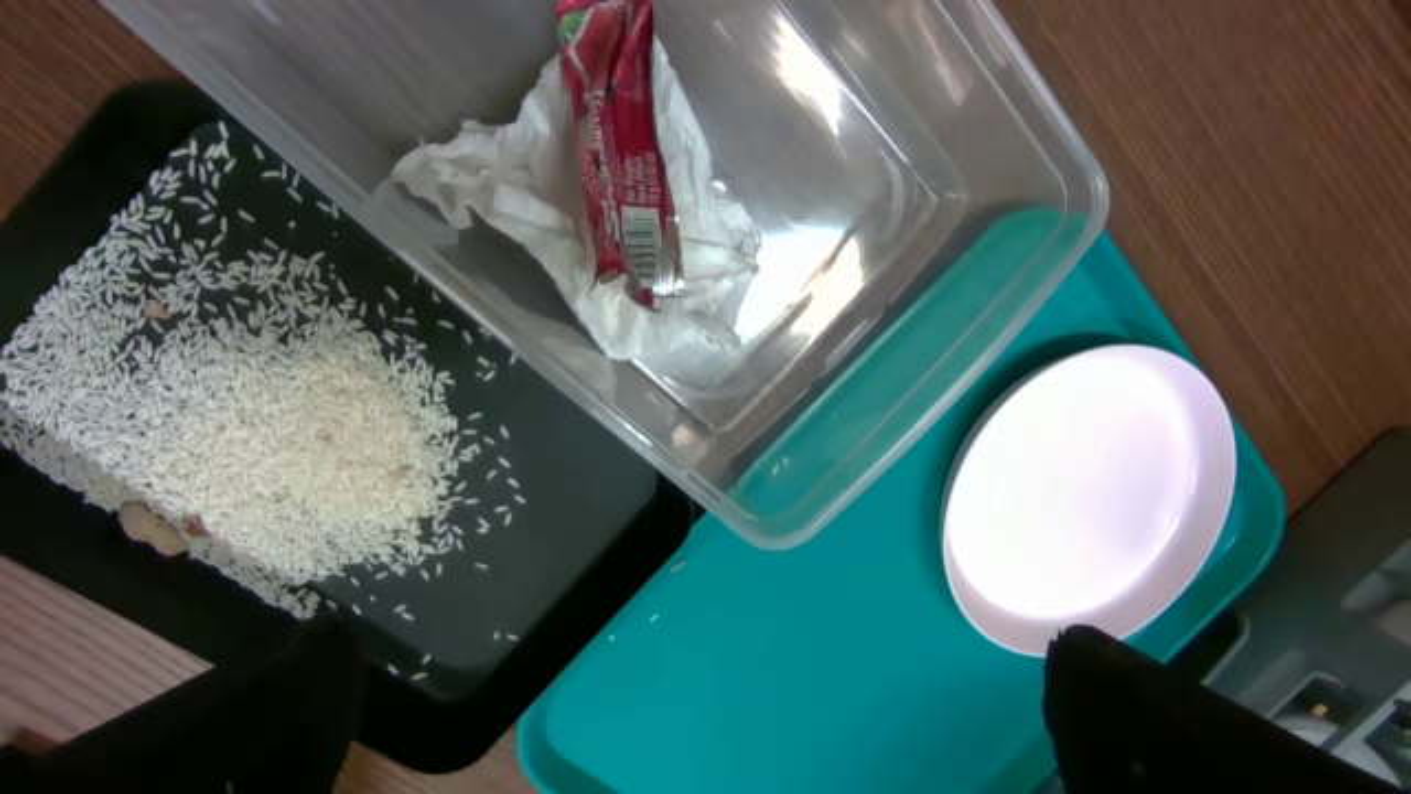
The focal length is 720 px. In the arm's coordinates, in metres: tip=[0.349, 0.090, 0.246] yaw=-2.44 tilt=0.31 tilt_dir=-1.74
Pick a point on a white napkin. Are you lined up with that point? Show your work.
White napkin: at (497, 175)
Where the gripper would land: (584, 345)
Offset right in the image ≈ -0.031 m
Offset up in the image ≈ 0.068 m
Image right, in the arm's axes = (cos(yaw), sin(yaw)) = (cos(-2.44), sin(-2.44)) = (-0.764, -0.645)
Image up, in the arm's axes = (-sin(yaw), cos(yaw)) = (0.645, -0.764)
Move = offset right * image right + offset up * image up = -0.031 * (-0.764, -0.645) + 0.068 * (0.645, -0.764) = (0.068, -0.032) m
Target = tip + move = (0.349, 0.090) + (0.068, -0.032) = (0.417, 0.058) m
Distance to move = sqrt(0.068^2 + (-0.032)^2) = 0.075 m
Lined up (within 0.02 m)? 0.075 >= 0.02, so no
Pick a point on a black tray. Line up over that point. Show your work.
Black tray: at (433, 720)
Where the gripper would land: (584, 345)
Offset right in the image ≈ -0.081 m
Offset up in the image ≈ -0.192 m
Image right, in the arm's axes = (cos(yaw), sin(yaw)) = (cos(-2.44), sin(-2.44)) = (-0.764, -0.645)
Image up, in the arm's axes = (-sin(yaw), cos(yaw)) = (0.645, -0.764)
Move = offset right * image right + offset up * image up = -0.081 * (-0.764, -0.645) + (-0.192) * (0.645, -0.764) = (-0.062, 0.199) m
Target = tip + move = (0.349, 0.090) + (-0.062, 0.199) = (0.287, 0.289) m
Distance to move = sqrt((-0.062)^2 + 0.199^2) = 0.208 m
Already lined up (within 0.02 m)? 0.208 >= 0.02, so no
